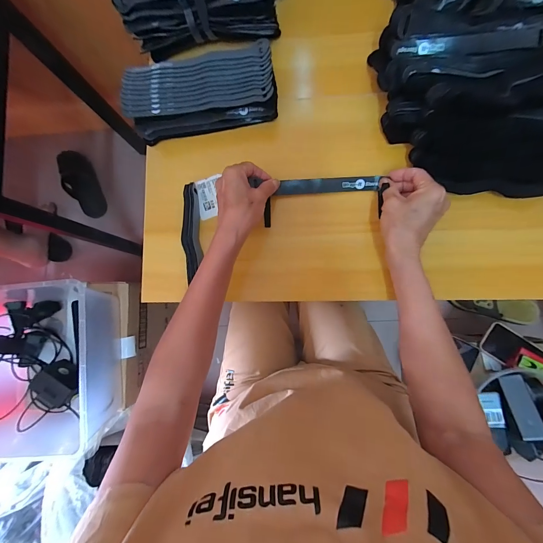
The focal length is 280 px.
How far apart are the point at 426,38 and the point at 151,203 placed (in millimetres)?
429

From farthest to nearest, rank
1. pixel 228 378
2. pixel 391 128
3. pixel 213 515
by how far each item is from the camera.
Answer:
pixel 228 378
pixel 391 128
pixel 213 515

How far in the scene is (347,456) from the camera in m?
0.236

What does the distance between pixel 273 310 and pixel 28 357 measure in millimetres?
565

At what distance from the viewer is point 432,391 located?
1.027 ft

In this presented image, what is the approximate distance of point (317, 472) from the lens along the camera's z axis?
21.7 cm

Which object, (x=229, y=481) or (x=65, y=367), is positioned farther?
(x=65, y=367)

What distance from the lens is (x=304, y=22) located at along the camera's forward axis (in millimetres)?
430

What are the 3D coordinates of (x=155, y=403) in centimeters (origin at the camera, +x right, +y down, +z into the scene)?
(-11.5, 12.9, 27.9)

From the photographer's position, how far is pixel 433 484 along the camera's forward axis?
0.220 meters

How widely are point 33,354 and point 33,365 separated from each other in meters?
0.025

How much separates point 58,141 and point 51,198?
0.203 m

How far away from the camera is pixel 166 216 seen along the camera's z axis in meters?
0.439

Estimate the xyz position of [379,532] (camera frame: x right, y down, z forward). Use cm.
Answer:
(6.6, 15.9, 17.3)

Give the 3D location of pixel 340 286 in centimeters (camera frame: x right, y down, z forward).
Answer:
(11.3, 2.5, 46.4)

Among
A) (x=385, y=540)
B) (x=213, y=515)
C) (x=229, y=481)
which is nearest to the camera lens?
(x=385, y=540)

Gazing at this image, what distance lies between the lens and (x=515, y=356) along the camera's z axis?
64.3cm

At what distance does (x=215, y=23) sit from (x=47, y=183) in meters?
0.968

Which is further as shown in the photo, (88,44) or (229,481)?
(88,44)

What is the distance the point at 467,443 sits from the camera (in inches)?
10.82

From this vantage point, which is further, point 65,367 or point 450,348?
point 65,367

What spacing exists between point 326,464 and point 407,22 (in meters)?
0.497

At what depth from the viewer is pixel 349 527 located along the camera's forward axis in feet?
0.579
